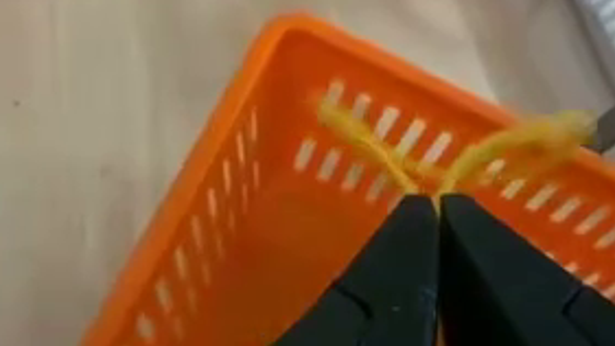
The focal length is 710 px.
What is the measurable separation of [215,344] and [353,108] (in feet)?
0.217

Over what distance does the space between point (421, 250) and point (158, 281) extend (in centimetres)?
7.1

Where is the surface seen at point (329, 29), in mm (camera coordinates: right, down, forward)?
(5, -31, 154)

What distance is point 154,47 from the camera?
20.9 centimetres

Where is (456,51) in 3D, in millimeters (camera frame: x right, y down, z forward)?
(50, -40, 231)

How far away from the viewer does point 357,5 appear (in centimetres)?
23.0

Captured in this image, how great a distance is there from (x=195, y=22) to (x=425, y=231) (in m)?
0.143

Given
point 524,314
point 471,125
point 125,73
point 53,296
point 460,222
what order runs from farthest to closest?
point 125,73 → point 53,296 → point 471,125 → point 460,222 → point 524,314

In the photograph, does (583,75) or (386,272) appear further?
(583,75)

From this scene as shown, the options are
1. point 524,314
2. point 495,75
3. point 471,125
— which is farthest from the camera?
point 495,75

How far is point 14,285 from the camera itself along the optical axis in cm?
17.8

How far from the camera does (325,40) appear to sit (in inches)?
6.03

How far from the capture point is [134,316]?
0.444 ft

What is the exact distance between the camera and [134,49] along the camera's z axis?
20.7cm

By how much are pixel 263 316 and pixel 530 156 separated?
77 mm

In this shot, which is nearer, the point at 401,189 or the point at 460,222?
the point at 460,222

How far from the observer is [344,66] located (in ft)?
0.516

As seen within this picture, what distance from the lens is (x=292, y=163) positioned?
0.190 m

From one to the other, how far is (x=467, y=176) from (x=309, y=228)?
0.048 meters

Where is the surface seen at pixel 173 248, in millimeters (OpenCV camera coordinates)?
(-25, 14, 142)

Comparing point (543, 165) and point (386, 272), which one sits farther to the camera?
point (543, 165)

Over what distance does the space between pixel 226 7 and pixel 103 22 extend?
0.118 feet

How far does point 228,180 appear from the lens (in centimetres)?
16.0
